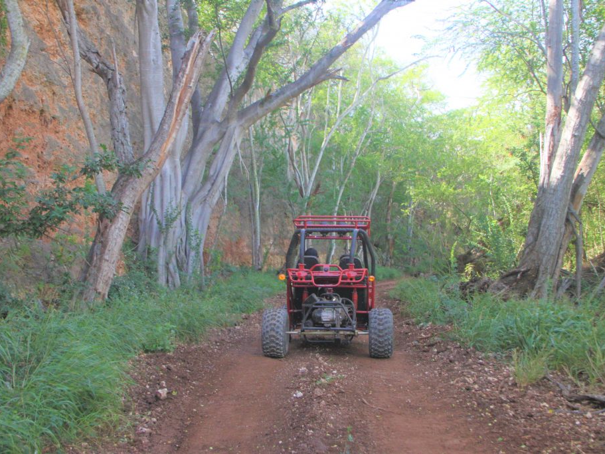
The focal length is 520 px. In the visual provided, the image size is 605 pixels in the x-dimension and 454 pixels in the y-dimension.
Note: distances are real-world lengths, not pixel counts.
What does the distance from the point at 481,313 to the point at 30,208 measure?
9508 mm

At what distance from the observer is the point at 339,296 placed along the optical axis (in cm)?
779

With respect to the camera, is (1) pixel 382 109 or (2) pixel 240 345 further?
(1) pixel 382 109

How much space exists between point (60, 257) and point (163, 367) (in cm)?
418

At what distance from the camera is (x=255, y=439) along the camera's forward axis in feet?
14.9

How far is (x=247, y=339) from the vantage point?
9243 millimetres

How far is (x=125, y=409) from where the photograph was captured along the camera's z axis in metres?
5.04

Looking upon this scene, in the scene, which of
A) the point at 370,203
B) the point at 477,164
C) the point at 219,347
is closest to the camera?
the point at 219,347

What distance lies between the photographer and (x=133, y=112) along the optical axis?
18.9 meters

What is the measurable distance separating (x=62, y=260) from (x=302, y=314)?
476 centimetres

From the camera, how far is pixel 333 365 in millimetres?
6922

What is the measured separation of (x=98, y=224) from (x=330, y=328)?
4137mm

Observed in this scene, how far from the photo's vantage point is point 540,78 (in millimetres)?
15537

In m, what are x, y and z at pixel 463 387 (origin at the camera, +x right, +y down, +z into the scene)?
(1.86, 1.85, 6.05)

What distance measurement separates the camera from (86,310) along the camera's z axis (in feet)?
23.7

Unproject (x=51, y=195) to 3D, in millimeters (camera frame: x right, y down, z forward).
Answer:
(-3681, -457, 7583)

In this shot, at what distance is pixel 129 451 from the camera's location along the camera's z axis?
429 cm

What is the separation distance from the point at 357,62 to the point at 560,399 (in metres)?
23.5

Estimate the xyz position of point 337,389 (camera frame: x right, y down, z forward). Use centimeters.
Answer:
(39, 178, 573)

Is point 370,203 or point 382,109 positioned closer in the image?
point 382,109

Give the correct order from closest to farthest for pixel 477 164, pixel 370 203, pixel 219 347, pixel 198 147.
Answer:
pixel 219 347 → pixel 198 147 → pixel 477 164 → pixel 370 203

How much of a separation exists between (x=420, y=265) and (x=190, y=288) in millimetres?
19458

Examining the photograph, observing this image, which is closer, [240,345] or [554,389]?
[554,389]
